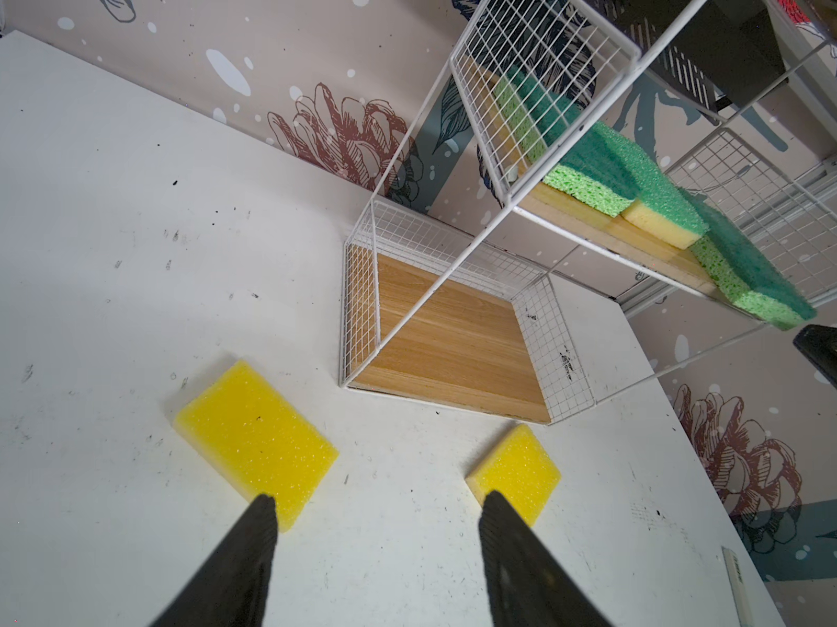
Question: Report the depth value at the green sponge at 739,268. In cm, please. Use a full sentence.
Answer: From the lens, the green sponge at 739,268 is about 26.5 centimeters away.

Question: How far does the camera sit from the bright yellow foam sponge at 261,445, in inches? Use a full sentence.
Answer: Measured from the camera, the bright yellow foam sponge at 261,445 is 10.9 inches away.

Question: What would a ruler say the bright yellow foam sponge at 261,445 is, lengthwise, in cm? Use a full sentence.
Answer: Based on the photo, the length of the bright yellow foam sponge at 261,445 is estimated at 11.3 centimeters.

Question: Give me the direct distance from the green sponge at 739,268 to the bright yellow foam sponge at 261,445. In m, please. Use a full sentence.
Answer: The green sponge at 739,268 and the bright yellow foam sponge at 261,445 sit about 0.385 meters from each other.

